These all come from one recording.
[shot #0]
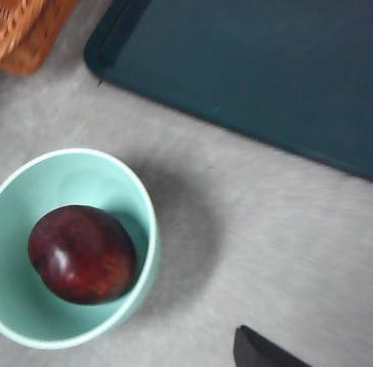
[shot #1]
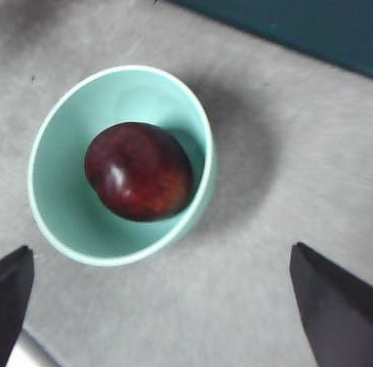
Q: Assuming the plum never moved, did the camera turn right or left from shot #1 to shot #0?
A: Right
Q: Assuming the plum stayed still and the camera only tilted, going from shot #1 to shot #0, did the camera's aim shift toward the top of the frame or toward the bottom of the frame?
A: Toward the top of the frame
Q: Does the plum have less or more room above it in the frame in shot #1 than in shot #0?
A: Less
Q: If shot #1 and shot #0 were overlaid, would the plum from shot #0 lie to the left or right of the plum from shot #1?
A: Left
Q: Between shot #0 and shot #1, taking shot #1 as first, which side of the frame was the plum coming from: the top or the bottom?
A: The top
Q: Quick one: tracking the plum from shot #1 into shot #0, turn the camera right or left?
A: Left
